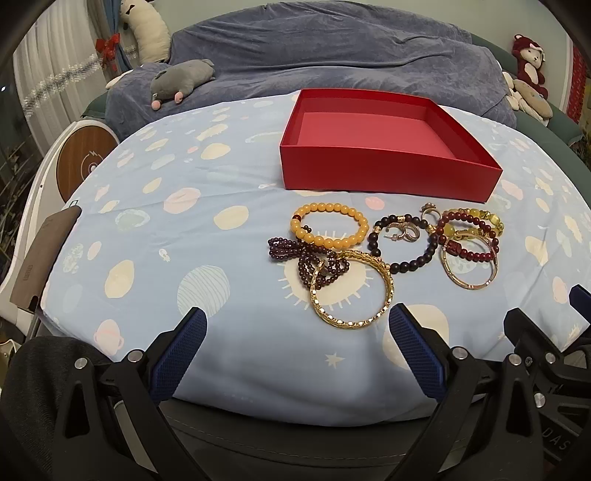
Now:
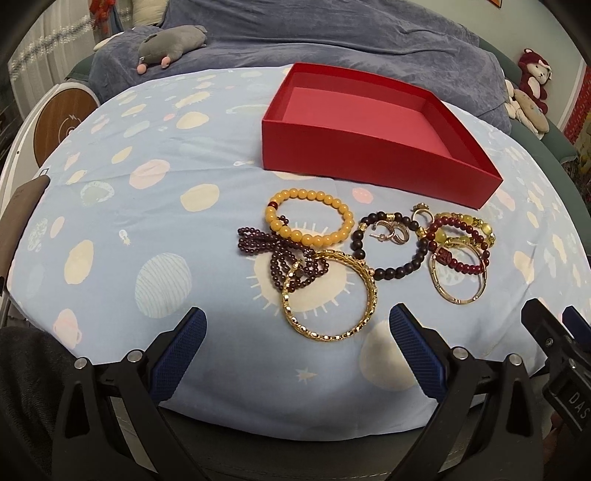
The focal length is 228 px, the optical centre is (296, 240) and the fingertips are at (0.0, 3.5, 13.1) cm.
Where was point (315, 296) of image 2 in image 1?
[340, 291]
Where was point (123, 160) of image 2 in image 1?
[155, 190]
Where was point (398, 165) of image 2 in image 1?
[402, 172]
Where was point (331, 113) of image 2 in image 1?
[341, 132]
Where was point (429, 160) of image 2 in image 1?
[433, 164]
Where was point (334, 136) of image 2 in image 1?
[345, 153]
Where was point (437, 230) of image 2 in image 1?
[445, 225]
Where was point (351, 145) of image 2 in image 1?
[358, 160]
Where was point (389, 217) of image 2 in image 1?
[400, 219]
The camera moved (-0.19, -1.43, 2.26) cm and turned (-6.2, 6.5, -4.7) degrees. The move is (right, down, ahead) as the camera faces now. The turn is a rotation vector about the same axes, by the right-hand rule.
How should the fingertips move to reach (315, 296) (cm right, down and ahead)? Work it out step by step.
Same point in image 1: (340, 291)
Lens distortion: small
Corrected for the turn = (340, 291) rotated by (6.2, -6.5, 4.7) degrees = (310, 267)
Disparity in y = 267 - 296 = -29 px
Pixels from centre = 267 - 240 = 27 px
Depth = (focal length × move down - pixels from centre × move ahead) / disparity = (228 × (-1.43) - 27 × 2.26) / (-29) = (-326.04 - 61.02) / (-29) = -387.06 / (-29) = 13.3 cm
Right of the camera = (x - centre x) × depth / focal length = (315 - 296) × 13.3 / 228 = 1.1 cm
Down from the camera = (y - centre y) × depth / focal length = (296 - 240) × 13.3 / 228 = 3.3 cm
From the fingertips = (right, down, depth) - fingertips = (1.1, 3.3, 13.3) - (0.0, 3.5, 13.1) = (1.1, -0.2, 0.2) cm
If I closed now, would that point be between the fingertips? yes
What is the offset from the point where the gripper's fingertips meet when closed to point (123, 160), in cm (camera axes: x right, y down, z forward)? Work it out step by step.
Same point in image 1: (155, 190)
Lens distortion: too large to triangulate
Estimated depth ≈ 20.8 cm
Right of the camera ≈ -21.2 cm
Down from the camera ≈ -9.8 cm
From the fingertips = (right, down, depth) - fingertips = (-21.2, -9.8, 20.8) - (0.0, 3.5, 13.1) = (-21.2, -13.3, 7.7) cm
If I closed now, would that point be between the fingertips? no
